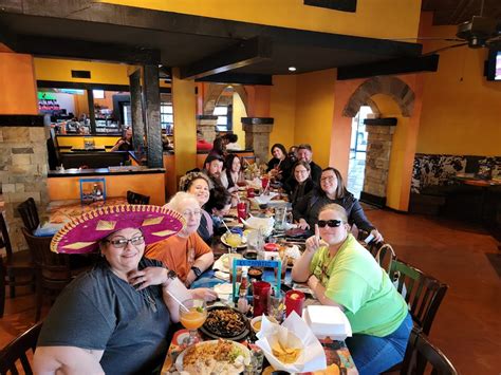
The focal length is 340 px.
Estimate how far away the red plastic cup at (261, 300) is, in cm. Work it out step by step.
Edges: (261, 280), (261, 315)
True span ≈ 19.2 cm
Span in the image = 315 - 280 = 35 px
Depth = focal length · true span / span in the image = 340 · 19.2 / 35 = 186.5 cm
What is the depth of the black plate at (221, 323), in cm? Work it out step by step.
Edges: (199, 328), (250, 328)
True span ≈ 25.3 cm
Span in the image = 250 - 199 = 51 px
Depth = focal length · true span / span in the image = 340 · 25.3 / 51 = 168.7 cm
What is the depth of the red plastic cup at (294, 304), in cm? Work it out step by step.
Edges: (299, 290), (299, 315)
True span ≈ 12.9 cm
Span in the image = 315 - 290 = 25 px
Depth = focal length · true span / span in the image = 340 · 12.9 / 25 = 175.4 cm
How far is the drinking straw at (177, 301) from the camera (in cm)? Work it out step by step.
Edges: (166, 289), (188, 312)
True span ≈ 15.6 cm
Span in the image = √((188 - 166)² + (312 - 289)²) = 32 px
Depth = focal length · true span / span in the image = 340 · 15.6 / 32 = 165.8 cm
